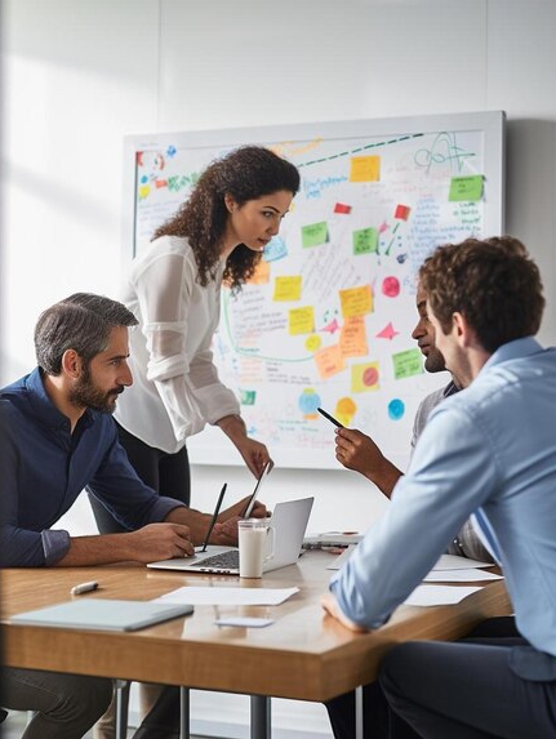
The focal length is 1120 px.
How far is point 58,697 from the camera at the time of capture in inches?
79.5

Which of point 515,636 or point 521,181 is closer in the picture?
point 515,636

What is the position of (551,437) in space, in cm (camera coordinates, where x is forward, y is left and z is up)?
(150, -37, -9)

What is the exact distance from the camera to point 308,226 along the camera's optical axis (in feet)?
11.7

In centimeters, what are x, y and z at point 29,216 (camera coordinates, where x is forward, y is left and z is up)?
(400, 89, 55)

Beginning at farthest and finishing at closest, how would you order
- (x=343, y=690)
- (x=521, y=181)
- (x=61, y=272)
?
(x=61, y=272) > (x=521, y=181) > (x=343, y=690)

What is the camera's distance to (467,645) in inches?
60.0

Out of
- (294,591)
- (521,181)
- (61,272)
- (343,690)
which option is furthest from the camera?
(61,272)

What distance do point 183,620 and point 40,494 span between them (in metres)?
0.88

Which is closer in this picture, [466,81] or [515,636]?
[515,636]

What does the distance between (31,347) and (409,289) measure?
1389 millimetres

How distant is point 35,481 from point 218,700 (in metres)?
1.65

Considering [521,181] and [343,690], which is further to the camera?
[521,181]

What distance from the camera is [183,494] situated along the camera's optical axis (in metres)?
3.14

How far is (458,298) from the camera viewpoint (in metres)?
1.65

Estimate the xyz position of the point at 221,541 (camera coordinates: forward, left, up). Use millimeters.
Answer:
(2404, 122, -369)

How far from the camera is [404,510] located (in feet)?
4.79

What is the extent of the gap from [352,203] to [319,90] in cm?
41

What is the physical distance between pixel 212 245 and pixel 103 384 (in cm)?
74

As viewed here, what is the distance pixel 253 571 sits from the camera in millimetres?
1983

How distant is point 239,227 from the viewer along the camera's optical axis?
307 cm

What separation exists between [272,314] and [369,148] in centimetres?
61

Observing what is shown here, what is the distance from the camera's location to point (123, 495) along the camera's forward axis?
2.54 metres
